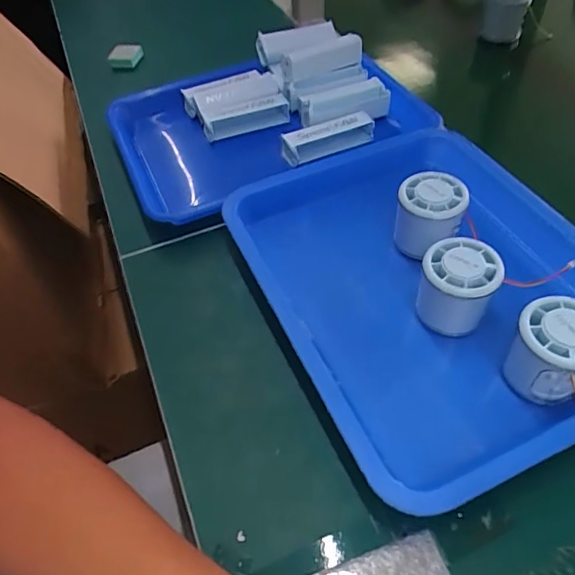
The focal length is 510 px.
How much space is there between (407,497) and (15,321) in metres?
0.502

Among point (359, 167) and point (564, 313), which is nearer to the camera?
point (564, 313)

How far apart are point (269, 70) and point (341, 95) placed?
0.123 m

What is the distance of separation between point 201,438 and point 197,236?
0.207 meters

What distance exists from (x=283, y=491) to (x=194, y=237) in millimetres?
259

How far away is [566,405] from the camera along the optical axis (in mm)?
358

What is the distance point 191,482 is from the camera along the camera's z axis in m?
0.349

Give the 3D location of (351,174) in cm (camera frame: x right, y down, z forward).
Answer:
(6.6, -11.6, 52.5)

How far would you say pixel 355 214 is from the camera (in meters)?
0.523

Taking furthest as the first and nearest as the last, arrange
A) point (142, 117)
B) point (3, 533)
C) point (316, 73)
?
point (142, 117) > point (316, 73) > point (3, 533)

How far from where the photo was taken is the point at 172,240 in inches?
19.89

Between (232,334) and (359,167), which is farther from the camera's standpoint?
(359,167)

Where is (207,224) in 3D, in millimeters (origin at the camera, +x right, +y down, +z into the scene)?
(-79, -63, 506)

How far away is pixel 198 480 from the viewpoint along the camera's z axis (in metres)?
0.350

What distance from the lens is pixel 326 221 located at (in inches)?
20.52

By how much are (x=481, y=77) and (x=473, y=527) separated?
2.207ft

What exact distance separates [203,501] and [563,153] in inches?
55.51

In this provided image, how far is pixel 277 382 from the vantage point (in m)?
0.388

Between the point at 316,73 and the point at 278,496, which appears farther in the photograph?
the point at 316,73

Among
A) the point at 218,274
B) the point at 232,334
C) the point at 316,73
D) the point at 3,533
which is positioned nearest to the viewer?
the point at 3,533

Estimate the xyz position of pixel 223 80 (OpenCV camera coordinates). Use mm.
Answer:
(-79, -256, 634)

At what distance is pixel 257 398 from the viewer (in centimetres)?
38.3

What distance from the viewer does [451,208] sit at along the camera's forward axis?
419 millimetres
